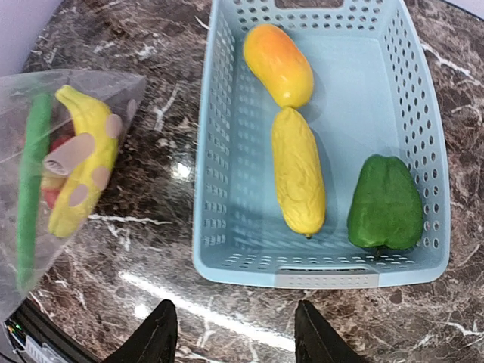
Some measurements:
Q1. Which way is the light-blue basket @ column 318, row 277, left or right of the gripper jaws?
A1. Right

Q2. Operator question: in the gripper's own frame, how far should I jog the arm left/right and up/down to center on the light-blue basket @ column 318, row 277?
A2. 6.0 cm to the right / 5.2 cm down

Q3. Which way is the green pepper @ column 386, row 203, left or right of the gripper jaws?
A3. Right

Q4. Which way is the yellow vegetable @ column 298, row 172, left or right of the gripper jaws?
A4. Right

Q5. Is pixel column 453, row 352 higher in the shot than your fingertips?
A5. No

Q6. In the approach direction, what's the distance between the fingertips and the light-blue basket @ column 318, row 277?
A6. Around 6.6 cm

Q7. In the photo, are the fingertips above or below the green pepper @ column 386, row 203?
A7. Below

